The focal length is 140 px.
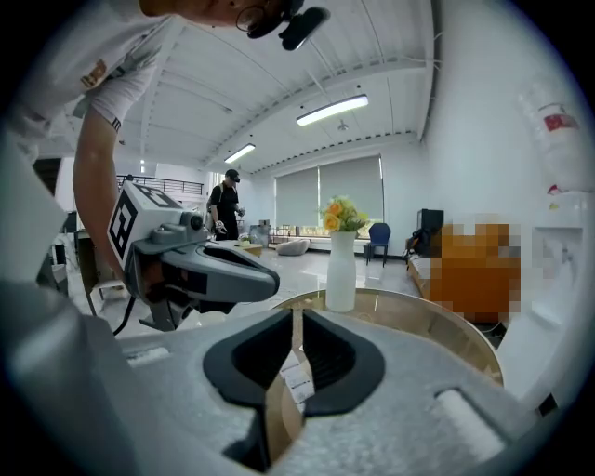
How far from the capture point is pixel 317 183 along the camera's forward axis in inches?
159.05

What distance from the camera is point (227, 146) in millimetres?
2892

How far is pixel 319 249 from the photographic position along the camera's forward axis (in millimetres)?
4206

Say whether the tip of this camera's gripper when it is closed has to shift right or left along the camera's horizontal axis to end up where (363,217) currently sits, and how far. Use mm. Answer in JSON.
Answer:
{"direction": "right", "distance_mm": 189}

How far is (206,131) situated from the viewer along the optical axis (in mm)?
2382

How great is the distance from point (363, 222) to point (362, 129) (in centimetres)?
356.9

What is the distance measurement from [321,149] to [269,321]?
4.46m

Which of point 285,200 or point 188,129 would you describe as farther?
point 285,200

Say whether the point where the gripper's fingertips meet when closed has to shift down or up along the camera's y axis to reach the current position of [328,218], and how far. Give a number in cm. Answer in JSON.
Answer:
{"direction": "up", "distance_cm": 9.8}

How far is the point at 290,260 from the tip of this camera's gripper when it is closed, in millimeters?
3078

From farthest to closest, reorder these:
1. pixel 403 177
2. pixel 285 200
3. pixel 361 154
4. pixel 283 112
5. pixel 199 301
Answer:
pixel 285 200, pixel 361 154, pixel 403 177, pixel 283 112, pixel 199 301

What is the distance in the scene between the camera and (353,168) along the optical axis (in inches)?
134.38

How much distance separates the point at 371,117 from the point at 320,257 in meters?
3.36

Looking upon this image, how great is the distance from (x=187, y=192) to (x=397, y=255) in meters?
8.60

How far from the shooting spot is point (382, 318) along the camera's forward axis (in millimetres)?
385

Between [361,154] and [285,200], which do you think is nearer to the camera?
[361,154]

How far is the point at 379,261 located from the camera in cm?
282.8

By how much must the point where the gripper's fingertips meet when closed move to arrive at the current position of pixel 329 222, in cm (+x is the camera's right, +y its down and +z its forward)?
(8.0, -8.9, 21.8)

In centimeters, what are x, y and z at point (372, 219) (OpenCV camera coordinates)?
(186.8, -46.3, 331.1)

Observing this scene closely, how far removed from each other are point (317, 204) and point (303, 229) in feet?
3.09

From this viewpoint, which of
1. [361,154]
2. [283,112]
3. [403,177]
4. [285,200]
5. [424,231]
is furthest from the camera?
[285,200]

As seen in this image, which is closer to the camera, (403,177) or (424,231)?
(424,231)

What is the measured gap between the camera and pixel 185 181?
17.654ft

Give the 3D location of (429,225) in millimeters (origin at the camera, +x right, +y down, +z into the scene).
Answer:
(2285, -223, 1938)

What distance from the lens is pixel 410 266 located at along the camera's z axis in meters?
1.55

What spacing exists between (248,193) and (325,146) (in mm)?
3463

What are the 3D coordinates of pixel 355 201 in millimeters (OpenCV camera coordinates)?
(1503, -973, 3496)
